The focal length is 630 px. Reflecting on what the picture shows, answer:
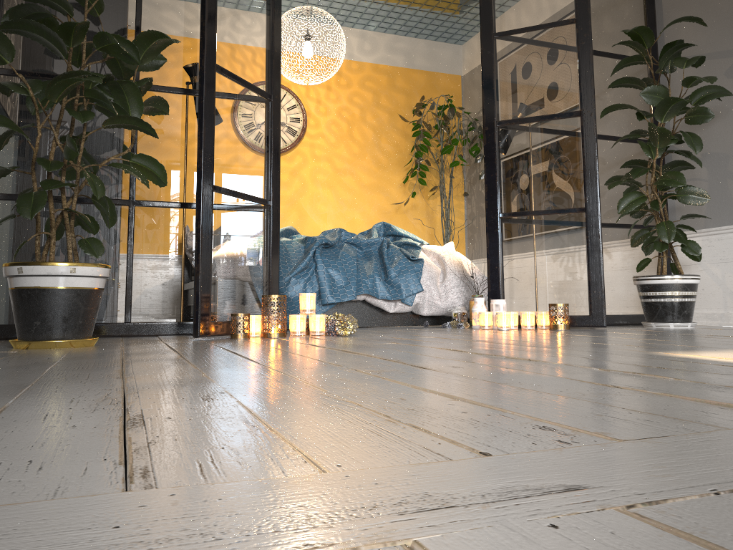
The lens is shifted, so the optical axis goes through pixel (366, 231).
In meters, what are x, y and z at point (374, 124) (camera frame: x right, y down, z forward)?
(0.08, -1.09, 6.49)

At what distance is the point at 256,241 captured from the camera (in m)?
3.09

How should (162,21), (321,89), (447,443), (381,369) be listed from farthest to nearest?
(321,89), (162,21), (381,369), (447,443)

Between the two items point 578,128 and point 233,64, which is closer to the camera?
point 233,64

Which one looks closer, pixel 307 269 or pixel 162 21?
pixel 162 21

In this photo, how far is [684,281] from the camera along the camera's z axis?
3507mm

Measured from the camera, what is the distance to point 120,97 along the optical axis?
2663 mm

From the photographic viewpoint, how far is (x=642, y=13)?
4379 millimetres

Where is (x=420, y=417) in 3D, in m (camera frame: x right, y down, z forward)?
(0.07, 0.23, 0.80)

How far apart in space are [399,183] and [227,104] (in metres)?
3.73

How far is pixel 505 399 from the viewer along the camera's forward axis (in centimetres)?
94

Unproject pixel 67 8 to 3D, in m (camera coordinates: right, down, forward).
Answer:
(-1.18, -0.88, 2.49)

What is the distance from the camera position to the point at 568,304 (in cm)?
335

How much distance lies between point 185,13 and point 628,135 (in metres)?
2.64

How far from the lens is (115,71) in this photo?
305 centimetres

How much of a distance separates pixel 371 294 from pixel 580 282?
3.92 feet

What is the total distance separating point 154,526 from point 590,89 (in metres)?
3.61

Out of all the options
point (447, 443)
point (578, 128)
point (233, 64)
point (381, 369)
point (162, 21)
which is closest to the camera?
point (447, 443)

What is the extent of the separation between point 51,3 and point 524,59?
2.53 meters

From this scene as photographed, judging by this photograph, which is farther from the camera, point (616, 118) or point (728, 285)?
point (616, 118)

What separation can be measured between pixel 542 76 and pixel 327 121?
2.96 meters

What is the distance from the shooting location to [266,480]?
0.51 metres

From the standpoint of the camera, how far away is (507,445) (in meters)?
0.64
